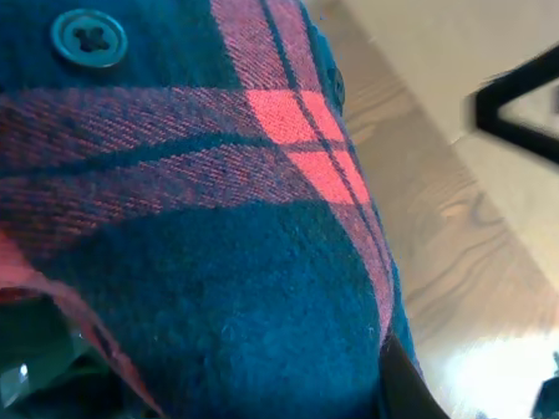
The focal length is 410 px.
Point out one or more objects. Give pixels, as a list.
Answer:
- plaid shirt (171, 216)

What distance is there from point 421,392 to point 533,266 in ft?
2.531

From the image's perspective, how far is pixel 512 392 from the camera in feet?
1.714

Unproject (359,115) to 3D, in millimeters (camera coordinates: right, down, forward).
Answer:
(128, -151, 636)

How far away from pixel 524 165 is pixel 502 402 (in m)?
0.377

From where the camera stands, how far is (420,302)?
51.6 cm

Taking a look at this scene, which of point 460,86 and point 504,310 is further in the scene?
point 460,86

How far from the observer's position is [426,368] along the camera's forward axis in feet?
1.550

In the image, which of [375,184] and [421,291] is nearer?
[421,291]

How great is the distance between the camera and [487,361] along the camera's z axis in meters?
0.526

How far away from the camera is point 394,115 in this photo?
0.685m

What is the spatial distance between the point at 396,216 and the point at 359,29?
1.332 ft

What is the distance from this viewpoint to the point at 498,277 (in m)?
0.625

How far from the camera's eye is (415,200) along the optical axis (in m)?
0.607

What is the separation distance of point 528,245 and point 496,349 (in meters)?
0.248

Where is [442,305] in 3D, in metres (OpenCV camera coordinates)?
(0.224, 0.132, 0.534)

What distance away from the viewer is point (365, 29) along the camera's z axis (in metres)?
0.759

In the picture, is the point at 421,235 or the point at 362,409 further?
the point at 421,235
